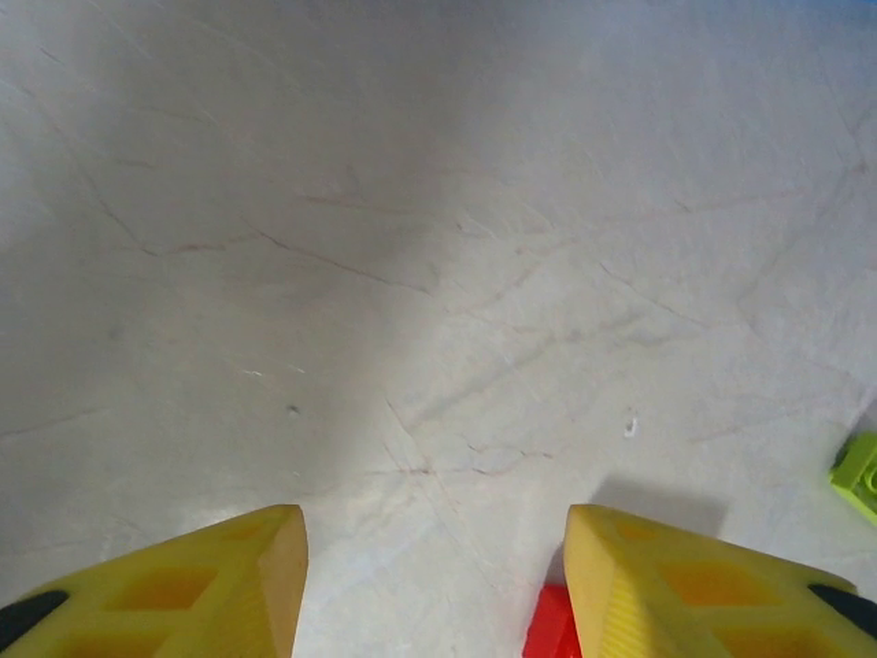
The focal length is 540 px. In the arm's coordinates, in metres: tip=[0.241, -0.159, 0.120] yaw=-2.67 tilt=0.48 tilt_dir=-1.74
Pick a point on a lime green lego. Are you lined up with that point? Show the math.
Lime green lego: at (854, 472)
Where the gripper would land: (346, 410)
Gap right in the image ≈ 0.231 m
Gap up in the image ≈ -0.044 m
Image right, in the arm's axes = (cos(yaw), sin(yaw)) = (cos(-2.67), sin(-2.67)) = (-0.891, -0.454)
Image up, in the arm's axes = (-sin(yaw), cos(yaw)) = (0.454, -0.891)
Move = gap right × image right + gap up × image up = 0.231 × (-0.891, -0.454) + (-0.044) × (0.454, -0.891) = (-0.226, -0.066) m
Goal = tip + move = (0.241, -0.159) + (-0.226, -0.066) = (0.015, -0.225) m
Distance to move = √((-0.226)² + (-0.066)²) = 0.235 m
Lined up (within 0.02 m)? 0.235 ≥ 0.02, so no
